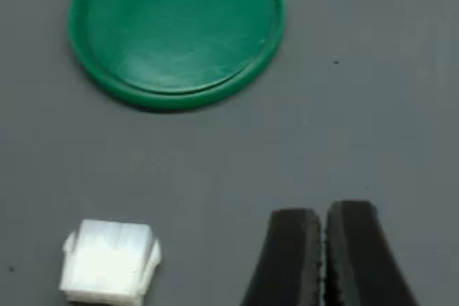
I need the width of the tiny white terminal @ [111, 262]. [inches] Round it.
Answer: 1
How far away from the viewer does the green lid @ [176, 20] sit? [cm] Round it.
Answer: 34
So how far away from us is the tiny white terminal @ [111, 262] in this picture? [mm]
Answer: 266
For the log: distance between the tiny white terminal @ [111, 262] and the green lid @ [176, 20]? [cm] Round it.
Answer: 11
